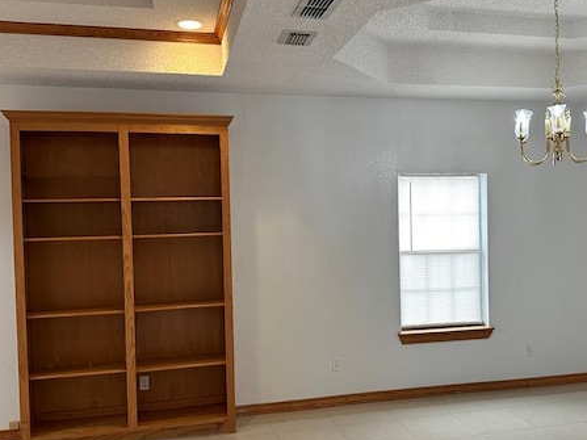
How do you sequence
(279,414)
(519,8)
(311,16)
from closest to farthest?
(311,16) → (519,8) → (279,414)

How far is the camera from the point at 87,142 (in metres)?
4.52

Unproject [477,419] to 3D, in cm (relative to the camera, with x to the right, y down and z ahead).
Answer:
(145, 158, 450)

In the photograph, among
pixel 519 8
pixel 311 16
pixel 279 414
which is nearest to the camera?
pixel 311 16

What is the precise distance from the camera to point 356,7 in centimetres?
290

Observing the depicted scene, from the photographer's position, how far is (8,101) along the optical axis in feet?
14.5

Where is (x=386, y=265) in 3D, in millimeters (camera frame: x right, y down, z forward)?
(815, 401, 5041)

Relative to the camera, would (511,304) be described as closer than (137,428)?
No

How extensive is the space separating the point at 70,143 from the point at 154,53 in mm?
1001

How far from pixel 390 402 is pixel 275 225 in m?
1.84

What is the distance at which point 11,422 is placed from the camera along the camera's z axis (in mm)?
4436

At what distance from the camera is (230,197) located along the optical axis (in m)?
4.62

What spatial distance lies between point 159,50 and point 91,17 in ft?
1.71

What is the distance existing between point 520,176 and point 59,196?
3928mm

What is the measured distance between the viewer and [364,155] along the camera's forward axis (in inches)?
197

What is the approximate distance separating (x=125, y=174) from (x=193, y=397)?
184cm

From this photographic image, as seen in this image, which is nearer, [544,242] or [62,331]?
[62,331]

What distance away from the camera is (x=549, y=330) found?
5.35 meters

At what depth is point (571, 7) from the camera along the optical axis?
399 centimetres

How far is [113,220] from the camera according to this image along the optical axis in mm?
4566

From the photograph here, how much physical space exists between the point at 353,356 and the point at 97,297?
7.04 ft

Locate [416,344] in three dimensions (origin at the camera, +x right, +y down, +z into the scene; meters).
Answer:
(1.09, 1.11, 5.09)
